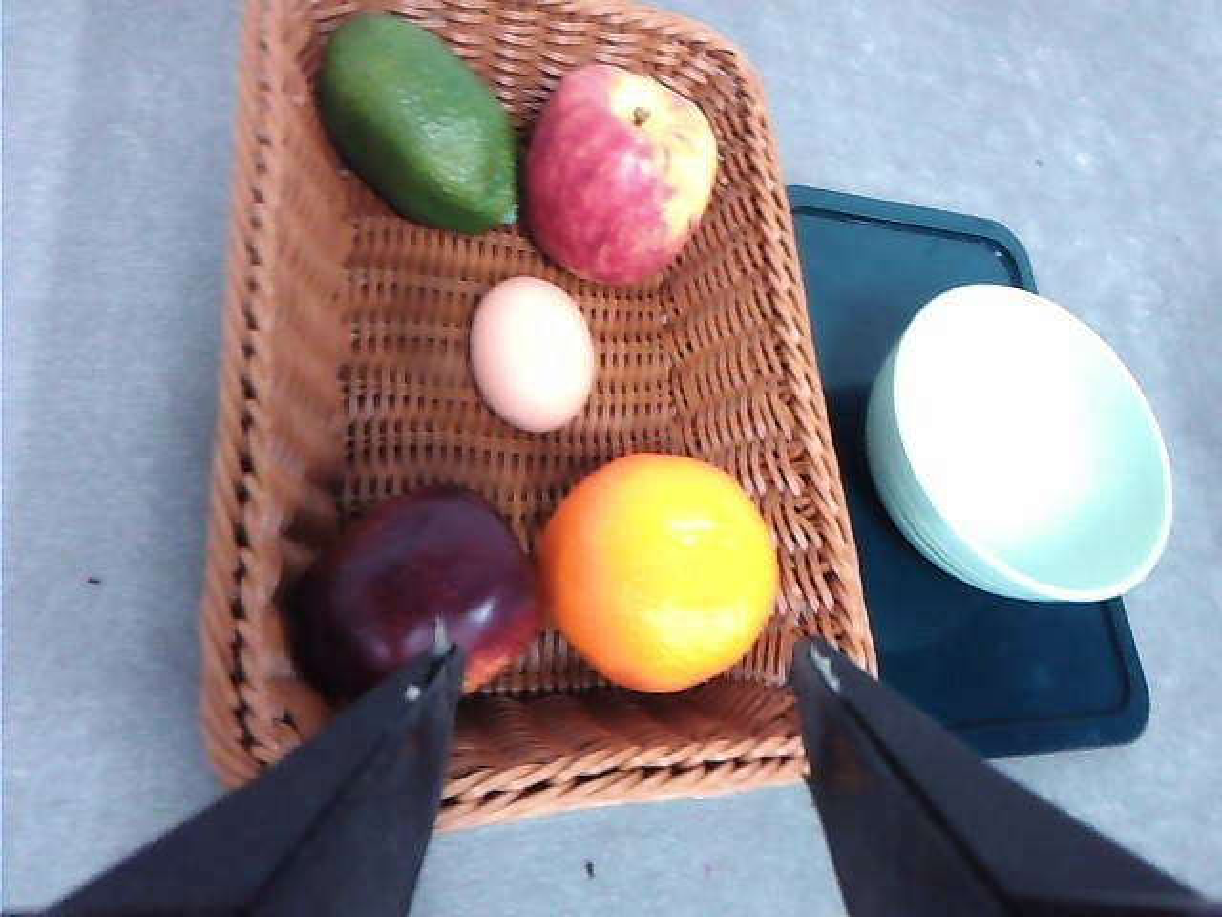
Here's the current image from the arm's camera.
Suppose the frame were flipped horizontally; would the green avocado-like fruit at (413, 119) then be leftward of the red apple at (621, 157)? no
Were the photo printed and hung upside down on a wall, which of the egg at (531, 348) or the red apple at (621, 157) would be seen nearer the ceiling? the egg
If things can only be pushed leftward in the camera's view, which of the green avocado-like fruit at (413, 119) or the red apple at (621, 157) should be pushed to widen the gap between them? the green avocado-like fruit
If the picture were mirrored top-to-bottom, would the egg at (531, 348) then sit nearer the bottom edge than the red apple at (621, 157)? no
